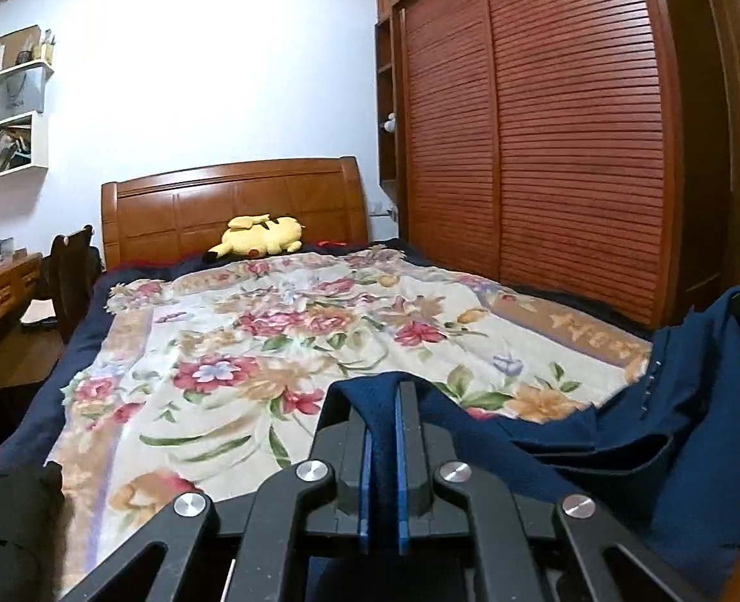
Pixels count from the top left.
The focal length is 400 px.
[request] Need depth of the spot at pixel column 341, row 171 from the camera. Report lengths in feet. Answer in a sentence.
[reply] Looking through the camera, the spot at pixel column 341, row 171 is about 6.9 ft away.
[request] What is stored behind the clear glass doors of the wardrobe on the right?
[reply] The doors are slatted wood, not glass.
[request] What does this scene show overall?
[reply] This is a bedroom with a large bed, wooden furniture and pale walls. In the foreground, a dark gripper is holding a piece of blue fabric over the bed.
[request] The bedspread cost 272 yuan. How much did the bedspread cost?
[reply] The bedspread cost 272 yuan.
